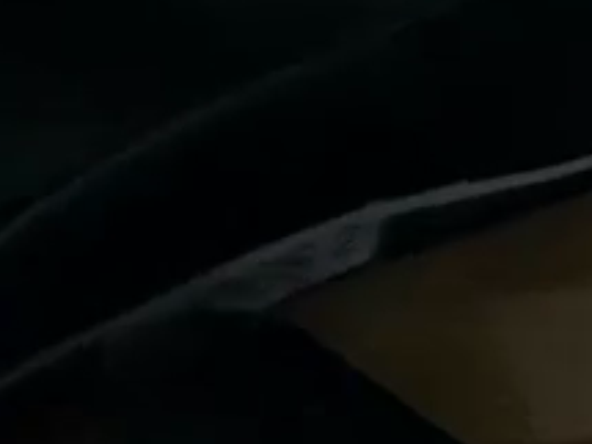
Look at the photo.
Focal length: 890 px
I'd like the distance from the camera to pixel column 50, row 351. about 9.2 centimeters
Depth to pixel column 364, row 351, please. about 11.6 centimeters
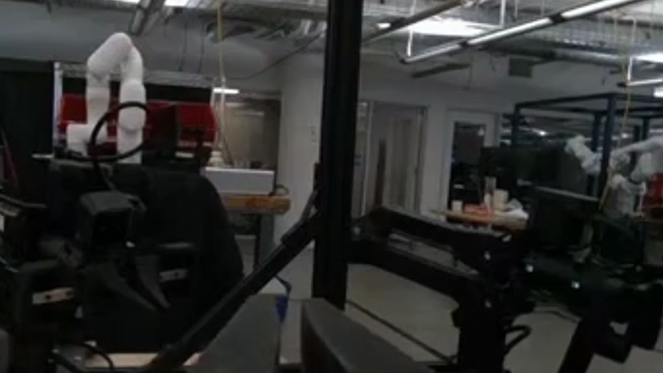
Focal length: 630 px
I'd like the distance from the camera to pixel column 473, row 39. about 519.0 centimeters
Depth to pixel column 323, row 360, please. about 8.9 centimeters
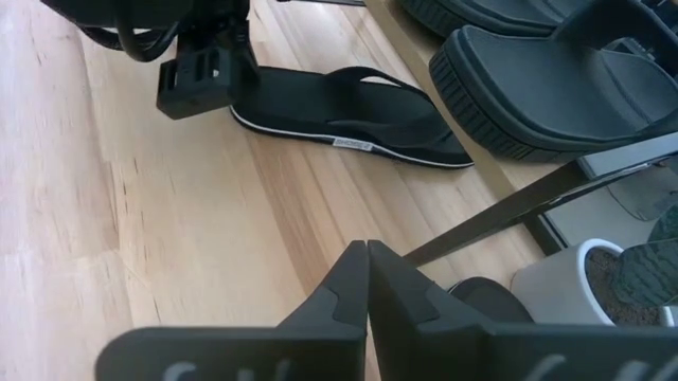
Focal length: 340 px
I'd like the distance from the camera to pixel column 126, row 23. about 15.9 centimeters
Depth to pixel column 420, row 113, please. about 39.3 centimeters
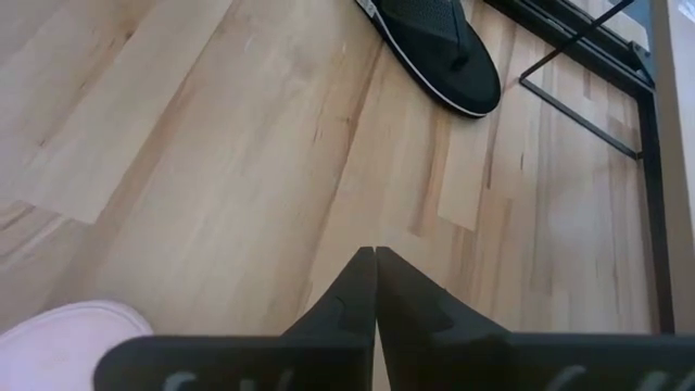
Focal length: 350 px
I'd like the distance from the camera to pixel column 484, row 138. about 36.4 centimeters
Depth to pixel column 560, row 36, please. about 46.1 centimeters
